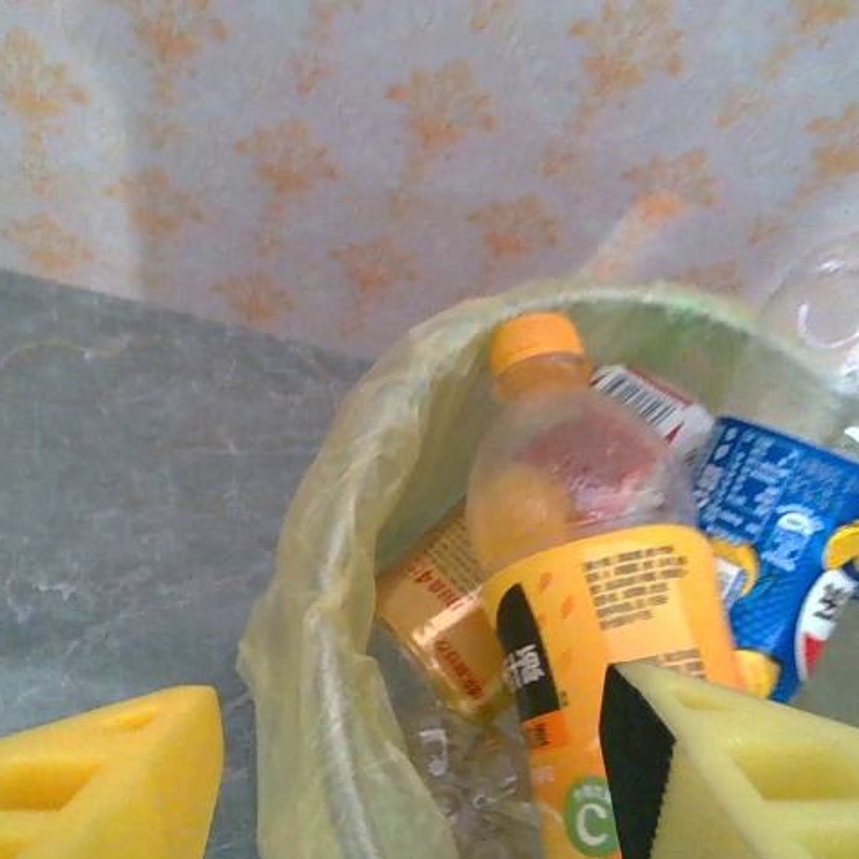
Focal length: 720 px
from the fingertips, is the orange bottle located at 609,580 under 14 centimetres away
(Y/N) Y
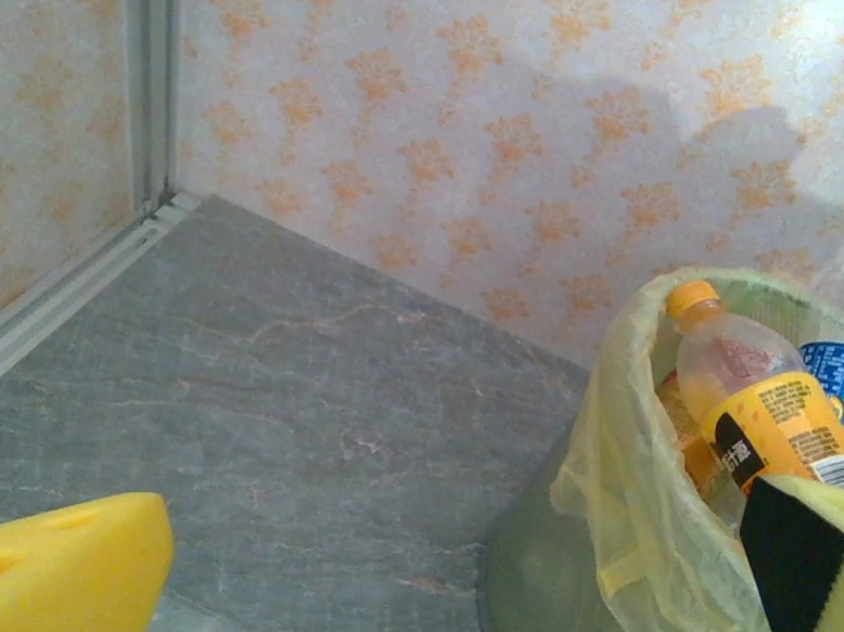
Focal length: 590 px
from the fingertips, is the orange bottle located at 767,417 under 15 centimetres away
(Y/N) N
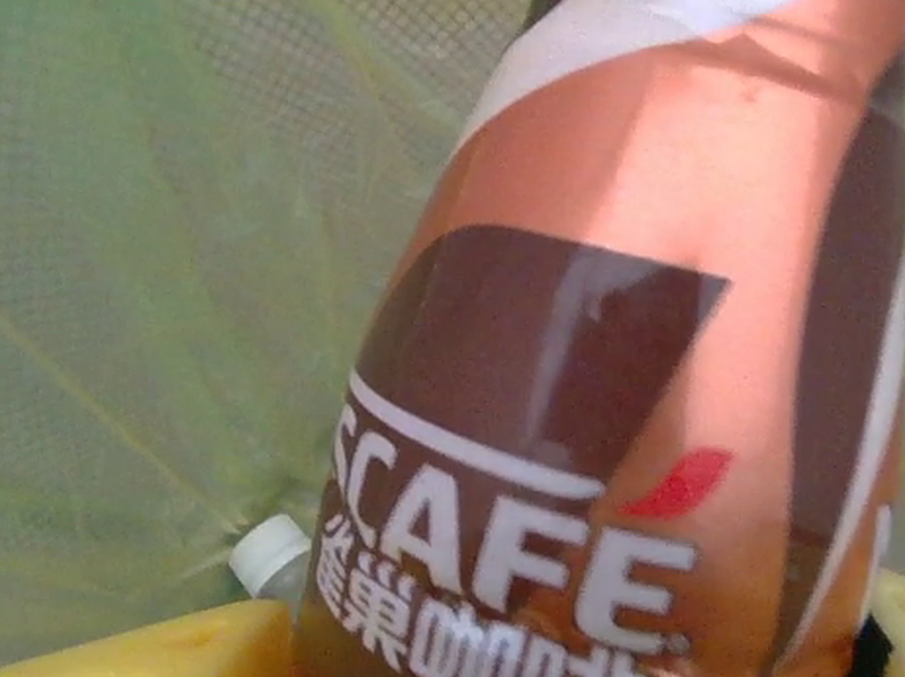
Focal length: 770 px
from the fingertips, is the yellow-green bag located at 108,249 under 20 centimetres away
(Y/N) Y
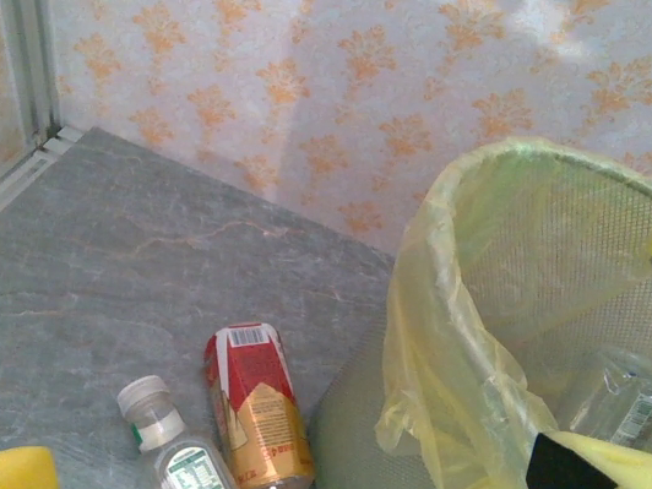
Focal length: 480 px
from the fingertips, is the red bottle under 10 centimetres away
(Y/N) N
